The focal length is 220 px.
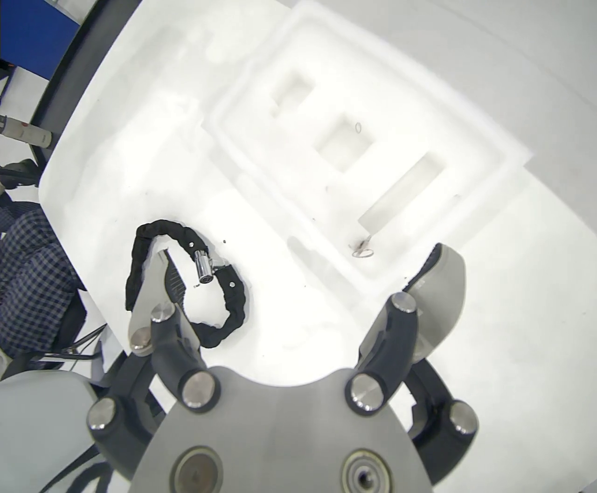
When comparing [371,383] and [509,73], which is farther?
[509,73]

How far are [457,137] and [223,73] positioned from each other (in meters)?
0.327

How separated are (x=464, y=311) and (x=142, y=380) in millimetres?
293

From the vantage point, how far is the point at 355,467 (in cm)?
4.5

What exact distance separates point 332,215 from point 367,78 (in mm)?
155

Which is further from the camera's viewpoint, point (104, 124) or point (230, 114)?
point (104, 124)

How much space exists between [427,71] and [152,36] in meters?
0.467

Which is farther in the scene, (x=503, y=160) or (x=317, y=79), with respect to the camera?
(x=317, y=79)

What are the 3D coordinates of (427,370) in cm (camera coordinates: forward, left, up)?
(8.0, -5.2, -5.0)

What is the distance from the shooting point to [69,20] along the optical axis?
0.813 metres

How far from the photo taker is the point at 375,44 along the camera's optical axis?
0.733 ft

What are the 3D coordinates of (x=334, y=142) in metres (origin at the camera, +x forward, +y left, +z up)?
(0.246, -0.049, 0.107)

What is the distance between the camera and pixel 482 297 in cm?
22.8

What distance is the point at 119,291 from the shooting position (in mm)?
391

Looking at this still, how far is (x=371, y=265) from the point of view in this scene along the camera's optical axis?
22.7 centimetres

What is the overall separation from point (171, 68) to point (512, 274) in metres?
0.562

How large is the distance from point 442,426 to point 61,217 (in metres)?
0.670

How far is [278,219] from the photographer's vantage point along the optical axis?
300 millimetres

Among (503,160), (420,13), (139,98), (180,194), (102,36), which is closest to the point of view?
(503,160)

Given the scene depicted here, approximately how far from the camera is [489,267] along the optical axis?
0.743 ft

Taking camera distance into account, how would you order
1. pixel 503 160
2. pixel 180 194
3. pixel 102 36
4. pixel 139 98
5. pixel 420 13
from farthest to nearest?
pixel 102 36 → pixel 139 98 → pixel 180 194 → pixel 420 13 → pixel 503 160

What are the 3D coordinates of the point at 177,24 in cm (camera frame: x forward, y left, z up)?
(35.6, 19.5, 36.9)

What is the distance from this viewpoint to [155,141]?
1.202ft
